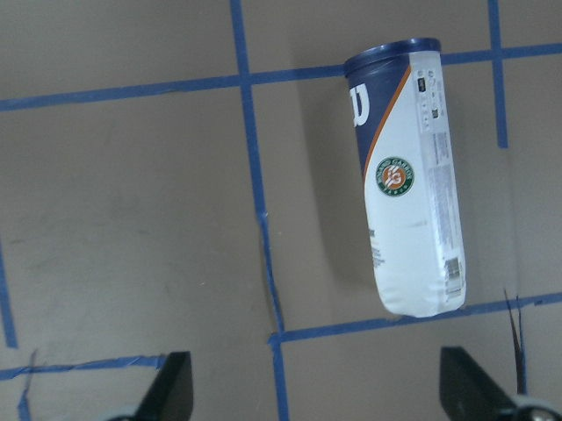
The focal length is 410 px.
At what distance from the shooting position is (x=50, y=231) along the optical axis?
0.362 meters

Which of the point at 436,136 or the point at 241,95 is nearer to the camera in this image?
the point at 436,136

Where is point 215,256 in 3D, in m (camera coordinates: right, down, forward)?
(-0.061, 0.041, 0.374)

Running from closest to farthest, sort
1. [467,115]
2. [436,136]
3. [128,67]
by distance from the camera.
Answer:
[436,136] → [128,67] → [467,115]

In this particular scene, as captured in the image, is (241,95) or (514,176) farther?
(514,176)

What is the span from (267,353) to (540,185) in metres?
0.306

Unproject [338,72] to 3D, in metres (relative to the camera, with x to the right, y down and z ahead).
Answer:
(0.051, -0.126, 0.366)

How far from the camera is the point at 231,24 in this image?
1.169 ft

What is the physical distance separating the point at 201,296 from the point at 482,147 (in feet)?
0.973

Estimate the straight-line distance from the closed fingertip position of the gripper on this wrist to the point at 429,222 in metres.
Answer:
0.187

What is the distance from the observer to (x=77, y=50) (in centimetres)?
35.0

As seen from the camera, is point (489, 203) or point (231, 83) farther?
point (489, 203)

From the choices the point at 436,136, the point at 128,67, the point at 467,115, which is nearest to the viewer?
the point at 436,136

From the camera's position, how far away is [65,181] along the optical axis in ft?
1.178

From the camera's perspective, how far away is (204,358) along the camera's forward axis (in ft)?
1.250

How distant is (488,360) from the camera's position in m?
0.400

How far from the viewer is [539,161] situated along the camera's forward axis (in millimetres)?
386

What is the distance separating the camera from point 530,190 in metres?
0.388

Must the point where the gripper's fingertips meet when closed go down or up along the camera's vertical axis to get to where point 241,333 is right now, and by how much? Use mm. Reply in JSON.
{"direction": "down", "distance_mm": 56}

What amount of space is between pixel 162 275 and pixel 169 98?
0.159m

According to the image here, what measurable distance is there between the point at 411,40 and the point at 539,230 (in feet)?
0.760

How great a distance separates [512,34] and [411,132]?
17.3 centimetres

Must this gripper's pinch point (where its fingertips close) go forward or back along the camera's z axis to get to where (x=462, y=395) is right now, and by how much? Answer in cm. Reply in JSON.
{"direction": "back", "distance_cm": 3.3}

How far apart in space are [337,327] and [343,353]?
0.085 feet

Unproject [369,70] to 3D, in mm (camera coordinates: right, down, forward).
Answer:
(65, -106, 305)

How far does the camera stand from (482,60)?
374 millimetres

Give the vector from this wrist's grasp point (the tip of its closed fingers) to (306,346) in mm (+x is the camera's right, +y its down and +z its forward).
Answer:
(10, 70, 226)
